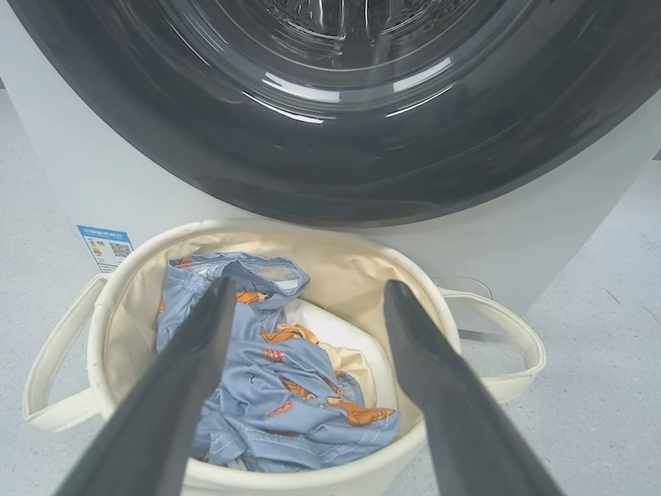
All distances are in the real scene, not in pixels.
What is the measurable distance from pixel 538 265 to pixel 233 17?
0.398 metres

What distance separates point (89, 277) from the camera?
57.5 centimetres

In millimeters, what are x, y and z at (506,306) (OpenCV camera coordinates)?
(224, 76, 484)

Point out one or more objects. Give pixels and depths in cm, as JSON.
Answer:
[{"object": "white washing machine", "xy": [88, 181], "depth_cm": 39.6}, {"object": "glossy black washing machine door", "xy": [368, 159], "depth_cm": 31.3}]

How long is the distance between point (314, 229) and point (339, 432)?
20.5 cm

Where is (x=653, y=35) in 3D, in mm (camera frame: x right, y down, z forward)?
(194, -128, 220)

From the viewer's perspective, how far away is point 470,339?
0.553 metres

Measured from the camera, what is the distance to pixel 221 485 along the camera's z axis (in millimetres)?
233

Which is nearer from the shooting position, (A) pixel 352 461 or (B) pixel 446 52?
(A) pixel 352 461

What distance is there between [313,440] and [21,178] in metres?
0.842

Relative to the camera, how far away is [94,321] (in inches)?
11.38

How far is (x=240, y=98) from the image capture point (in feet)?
1.020

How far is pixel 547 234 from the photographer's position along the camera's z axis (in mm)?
393

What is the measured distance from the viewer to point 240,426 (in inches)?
10.02

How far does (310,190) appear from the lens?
334 mm

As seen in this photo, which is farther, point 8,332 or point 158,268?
point 8,332

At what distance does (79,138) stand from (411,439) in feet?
1.298
